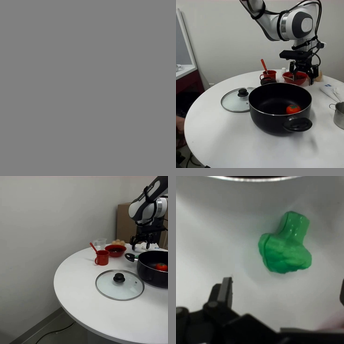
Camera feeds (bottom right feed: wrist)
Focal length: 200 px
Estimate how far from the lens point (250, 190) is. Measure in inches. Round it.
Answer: 8 inches.
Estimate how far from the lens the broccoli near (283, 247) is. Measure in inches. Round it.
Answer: 7 inches.
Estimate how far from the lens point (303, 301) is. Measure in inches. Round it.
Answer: 10 inches.
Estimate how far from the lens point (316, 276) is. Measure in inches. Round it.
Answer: 10 inches.
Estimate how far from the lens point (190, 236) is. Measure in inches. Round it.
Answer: 9 inches.
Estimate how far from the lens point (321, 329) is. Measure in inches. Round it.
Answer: 11 inches.
